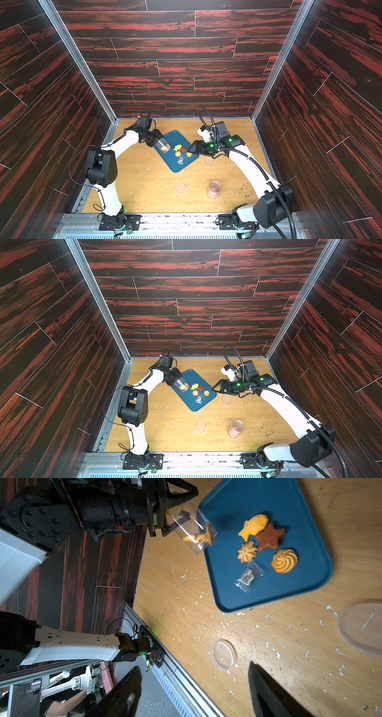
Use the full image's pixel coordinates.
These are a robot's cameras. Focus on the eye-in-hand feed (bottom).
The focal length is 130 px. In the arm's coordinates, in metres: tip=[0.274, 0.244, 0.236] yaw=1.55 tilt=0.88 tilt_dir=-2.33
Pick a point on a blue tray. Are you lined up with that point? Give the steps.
Blue tray: at (268, 496)
Going straight down, the gripper lands at: (272, 631)
Gap right in the picture ~ 0.007 m (measured parallel to the ground, though from here the point appears left of the landing spot)
Gap up in the picture ~ 0.257 m
Picture right, in the arm's axes = (cos(yaw), sin(yaw)) = (cos(1.55), sin(1.55)) = (0.021, 1.000)
Picture up, in the arm's axes = (-sin(yaw), cos(yaw)) = (-1.000, 0.021)
Move = gap right * picture right + gap up * picture up = 0.007 * (0.021, 1.000) + 0.257 * (-1.000, 0.021) = (-0.257, 0.012) m
Goal = tip + move = (0.274, 0.244) + (-0.257, 0.012) = (0.017, 0.256) m
Distance to move = sqrt((-0.257)**2 + 0.012**2) = 0.257 m
Lined up (within 0.02 m)? 0.257 >= 0.02, so no
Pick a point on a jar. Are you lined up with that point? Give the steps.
Jar: at (193, 531)
Going straight down, the gripper lands at: (272, 631)
Gap right in the picture ~ -0.109 m
Gap up in the picture ~ 0.188 m
Picture right, in the arm's axes = (cos(yaw), sin(yaw)) = (cos(1.55), sin(1.55)) = (0.021, 1.000)
Picture up, in the arm's axes = (-sin(yaw), cos(yaw)) = (-1.000, 0.021)
Move = gap right * picture right + gap up * picture up = -0.109 * (0.021, 1.000) + 0.188 * (-1.000, 0.021) = (-0.190, -0.105) m
Goal = tip + move = (0.274, 0.244) + (-0.190, -0.105) = (0.084, 0.139) m
Distance to move = sqrt((-0.190)**2 + (-0.105)**2) = 0.217 m
Lined up (within 0.02 m)? 0.217 >= 0.02, so no
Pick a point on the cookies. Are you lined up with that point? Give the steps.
Cookies: at (270, 537)
Going straight down, the gripper lands at: (272, 631)
Gap right in the picture ~ 0.009 m
Gap up in the picture ~ 0.168 m
Picture right, in the arm's axes = (cos(yaw), sin(yaw)) = (cos(1.55), sin(1.55)) = (0.021, 1.000)
Picture up, in the arm's axes = (-sin(yaw), cos(yaw)) = (-1.000, 0.021)
Move = gap right * picture right + gap up * picture up = 0.009 * (0.021, 1.000) + 0.168 * (-1.000, 0.021) = (-0.168, 0.013) m
Goal = tip + move = (0.274, 0.244) + (-0.168, 0.013) = (0.106, 0.257) m
Distance to move = sqrt((-0.168)**2 + 0.013**2) = 0.169 m
Lined up (within 0.02 m)? 0.169 >= 0.02, so no
